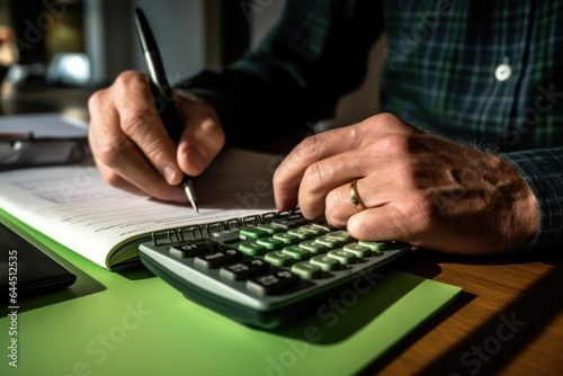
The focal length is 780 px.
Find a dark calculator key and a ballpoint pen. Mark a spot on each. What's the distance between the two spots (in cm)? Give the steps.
Dark calculator key: at (273, 282), depth ≈ 34.9 cm
Ballpoint pen: at (162, 91), depth ≈ 53.1 cm
Difference in the image plane ≈ 13.3 cm
Depth difference = 53.1 - 34.9 = 18.2 cm
Straight-line distance = sqrt(difference in the image plane^2 + depth difference^2) = sqrt(13.3^2 + 18.2^2) = 22.5 cm
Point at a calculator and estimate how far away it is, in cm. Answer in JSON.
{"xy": [270, 268], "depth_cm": 36.8}
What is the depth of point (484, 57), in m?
0.71
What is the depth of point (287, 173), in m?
0.46
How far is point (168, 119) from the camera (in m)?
0.53
